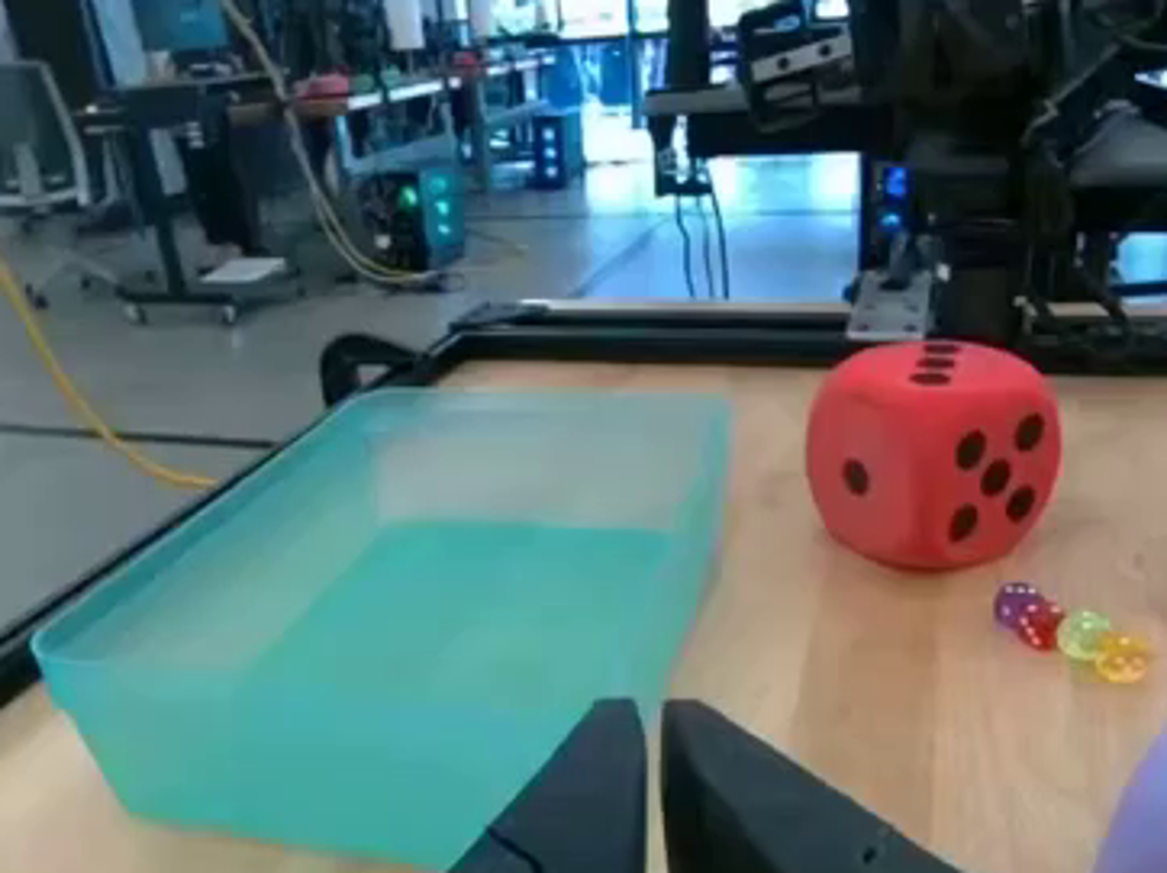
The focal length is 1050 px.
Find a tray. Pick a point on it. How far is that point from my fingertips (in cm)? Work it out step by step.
Where the fingertips would meet: at (647, 733), depth ≈ 11.0 cm
Tray: at (385, 642), depth ≈ 43.5 cm
Ahead = object depth - fingertip depth = 43.5 - 11.0 = 32.5 cm
Right of the fingertips ≈ -7.9 cm
Down from the fingertips ≈ 1.9 cm
Distance = sqrt(ahead^2 + right^2 + down^2) = sqrt(32.5^2 + (-7.9)^2 + 1.9^2) = 33.5 cm
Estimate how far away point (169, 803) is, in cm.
33.8
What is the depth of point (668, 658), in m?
0.394
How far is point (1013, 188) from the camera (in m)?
0.632
